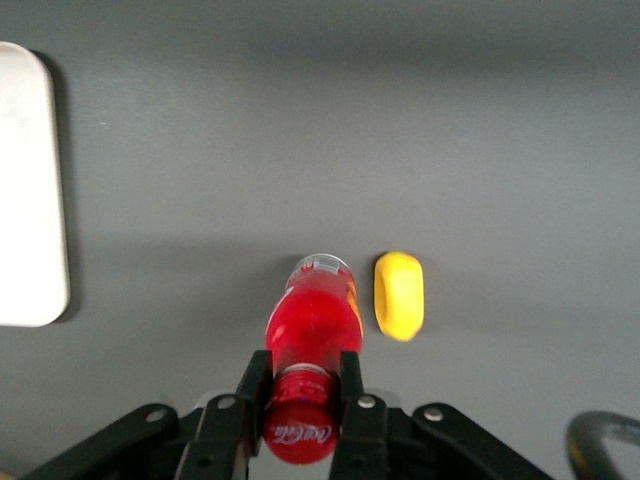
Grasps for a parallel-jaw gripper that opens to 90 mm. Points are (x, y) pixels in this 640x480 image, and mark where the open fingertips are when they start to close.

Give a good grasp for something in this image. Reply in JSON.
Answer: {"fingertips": [[365, 292], [428, 291]]}

